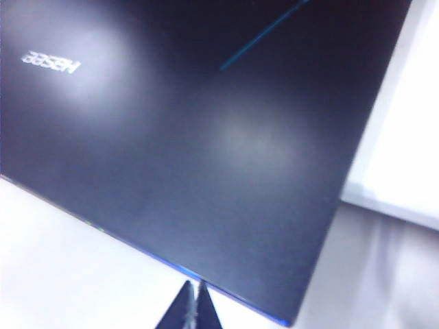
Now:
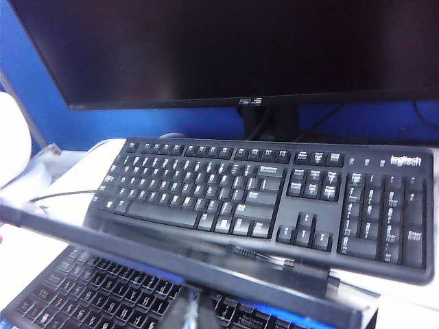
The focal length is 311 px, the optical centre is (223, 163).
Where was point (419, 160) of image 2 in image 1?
out of view
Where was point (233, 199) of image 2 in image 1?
out of view
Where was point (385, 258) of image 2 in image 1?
out of view
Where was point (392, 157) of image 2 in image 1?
out of view
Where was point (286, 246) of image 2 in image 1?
out of view
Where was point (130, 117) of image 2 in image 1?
out of view
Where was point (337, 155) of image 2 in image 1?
out of view
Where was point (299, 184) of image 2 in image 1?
out of view
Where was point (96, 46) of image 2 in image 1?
out of view
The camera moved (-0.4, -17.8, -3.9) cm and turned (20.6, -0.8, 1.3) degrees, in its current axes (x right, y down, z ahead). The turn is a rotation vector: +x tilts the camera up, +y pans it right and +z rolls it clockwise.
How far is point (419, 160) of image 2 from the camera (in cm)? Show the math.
Match in image 1: out of view, so can't triangulate
Depth ≈ 34.5 cm
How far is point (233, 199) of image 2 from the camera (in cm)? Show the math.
Match in image 1: out of view, so can't triangulate
Depth ≈ 39.5 cm
